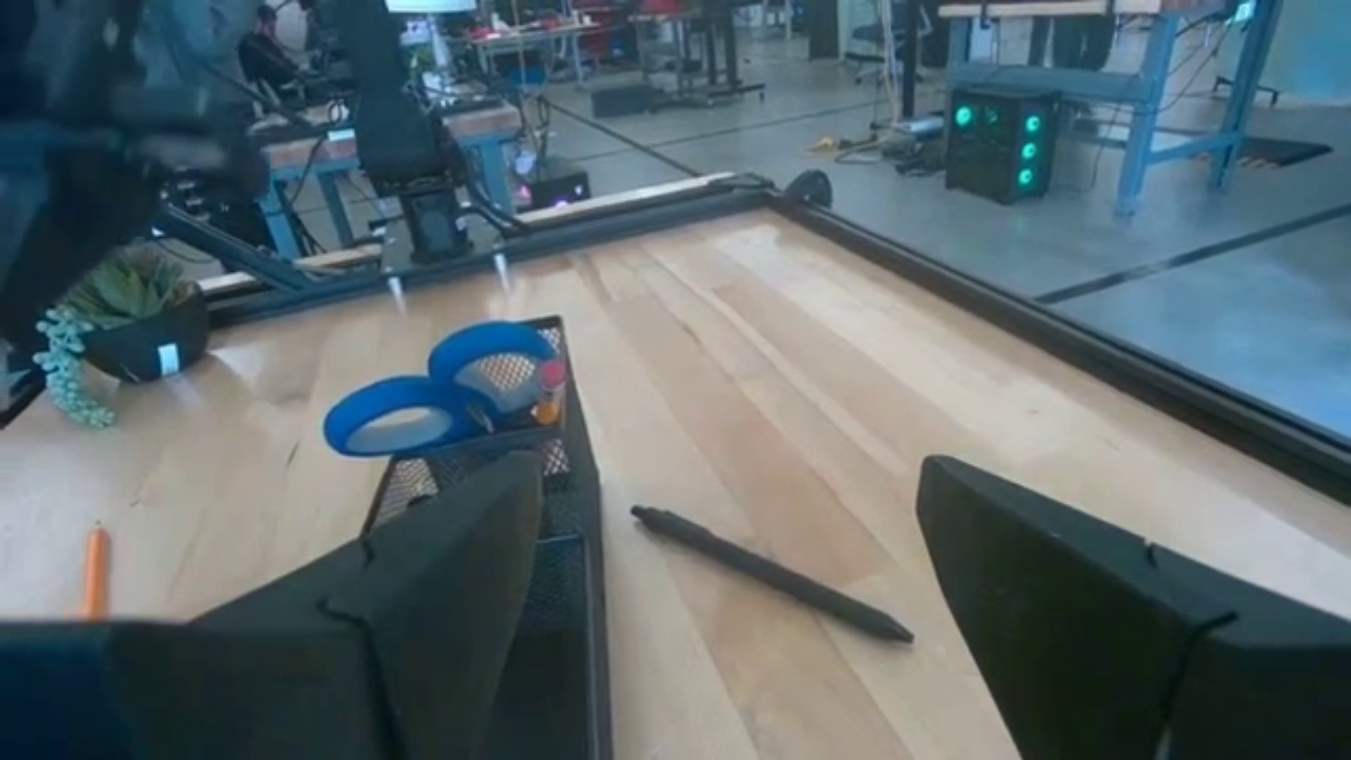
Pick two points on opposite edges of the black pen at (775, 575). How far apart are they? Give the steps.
True size ≈ 14.6 cm
Opposite edges: (634, 509), (913, 640)
Apparent size = sqrt((913 - 634)^2 + (640 - 509)^2) = 308 px
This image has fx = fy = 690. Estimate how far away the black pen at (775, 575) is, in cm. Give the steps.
Distance from the camera = focal length * true size / apparent size = 690 * 14.6 / 308 = 32.7 cm
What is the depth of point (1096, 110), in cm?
304.6
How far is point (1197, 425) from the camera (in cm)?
36.4
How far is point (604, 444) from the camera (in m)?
0.420
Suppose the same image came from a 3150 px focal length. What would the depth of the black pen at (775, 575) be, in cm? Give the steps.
Distance from the camera = focal length * true size / apparent size = 3150 * 14.6 / 308 = 149.3 cm
